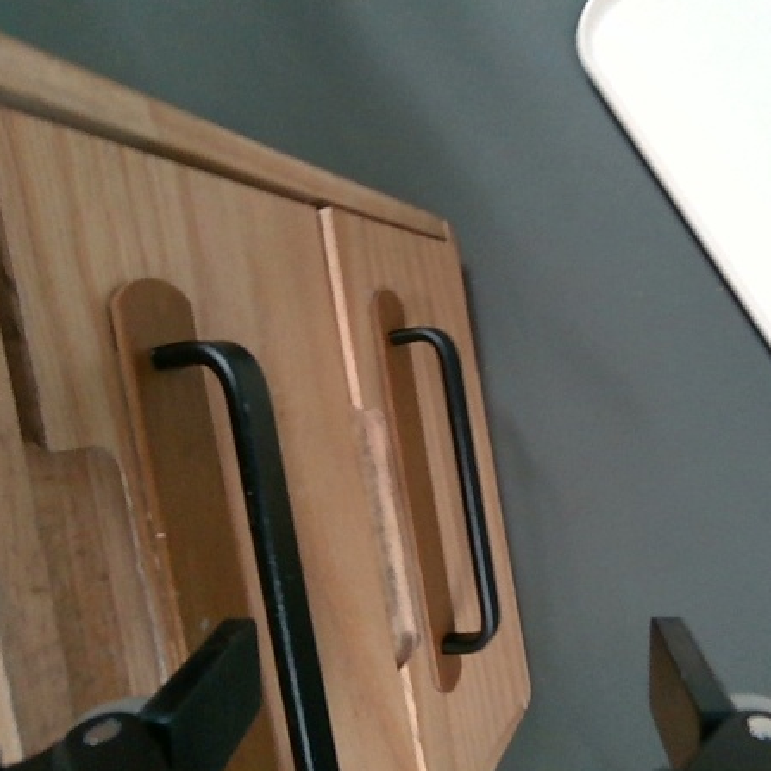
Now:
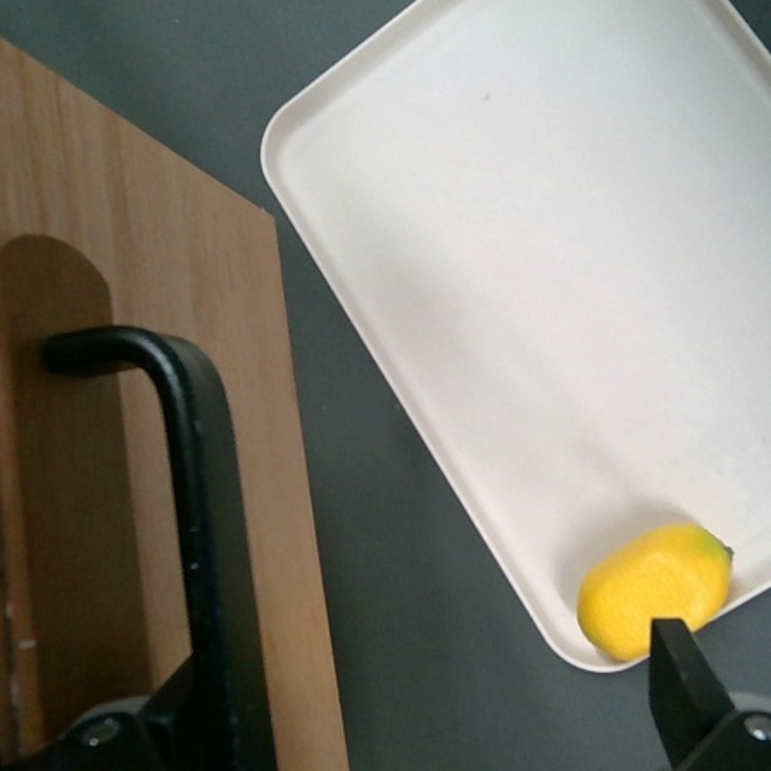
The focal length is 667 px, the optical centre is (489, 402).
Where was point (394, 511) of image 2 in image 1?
[714, 389]
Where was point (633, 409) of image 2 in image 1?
out of view
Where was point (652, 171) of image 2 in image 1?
out of view
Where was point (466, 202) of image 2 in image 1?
out of view
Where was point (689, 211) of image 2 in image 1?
out of view
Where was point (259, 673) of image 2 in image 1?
on the gripper
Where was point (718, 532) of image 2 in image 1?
out of view
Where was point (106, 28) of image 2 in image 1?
out of view
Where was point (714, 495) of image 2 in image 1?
out of view
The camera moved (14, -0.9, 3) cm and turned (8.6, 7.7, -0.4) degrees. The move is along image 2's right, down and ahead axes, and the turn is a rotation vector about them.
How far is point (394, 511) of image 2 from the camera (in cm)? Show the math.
Match in image 1: (714, 389)
Lens distortion: small
Corrected for the turn = (714, 389) rotated by (-8.6, -7.7, 0.4) degrees = (619, 490)
Disparity in x = 619 - 394 = 225 px
Pixels from centre = 619 - 489 = 130 px
Depth = (focal length * move right - pixels from centre * move ahead) / disparity = (667 * 14 - 130 * 3) / 225 = (9338 - 390) / 225 = 8948 / 225 = 39.8 cm
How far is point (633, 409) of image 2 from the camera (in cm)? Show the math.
Match in image 1: out of view, so can't triangulate
Estimated depth ≈ 36.4 cm
